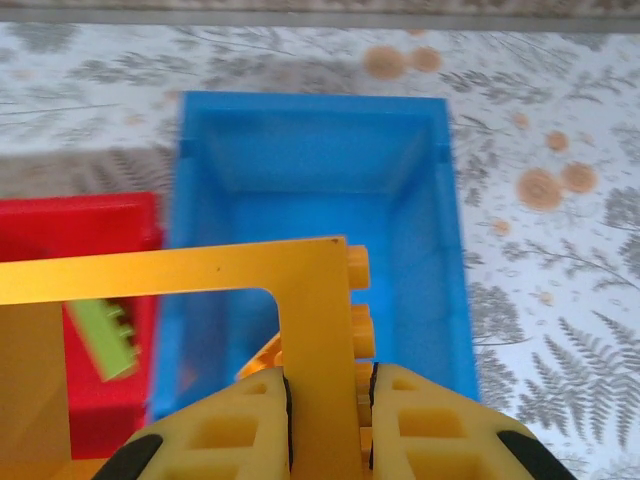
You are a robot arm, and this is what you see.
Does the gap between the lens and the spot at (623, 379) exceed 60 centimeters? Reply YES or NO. NO
